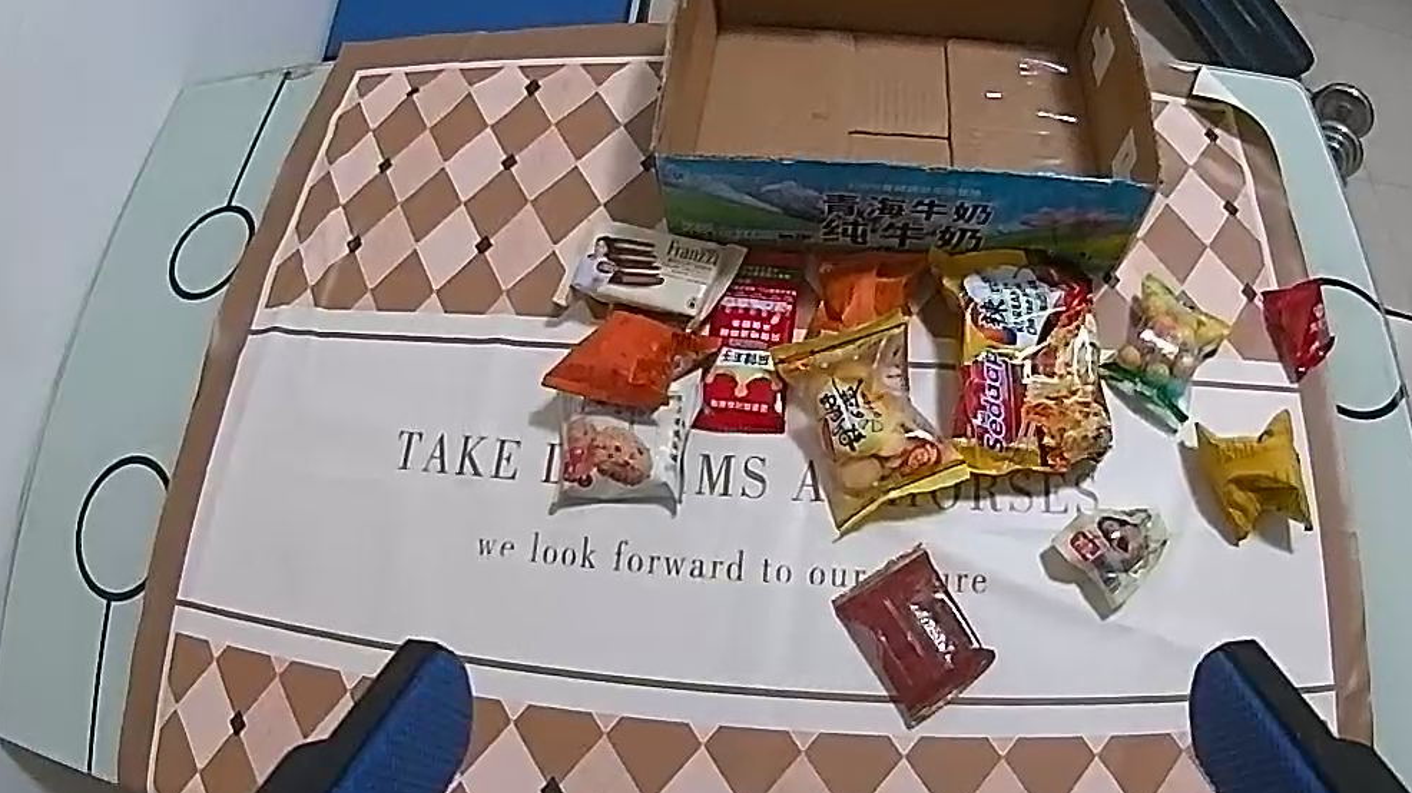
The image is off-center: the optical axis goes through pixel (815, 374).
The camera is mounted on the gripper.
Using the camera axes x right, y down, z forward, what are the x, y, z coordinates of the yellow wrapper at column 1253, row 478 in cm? (28.9, 5.9, 54.9)
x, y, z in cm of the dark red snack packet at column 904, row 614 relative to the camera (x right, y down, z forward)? (4.8, 13.8, 53.4)
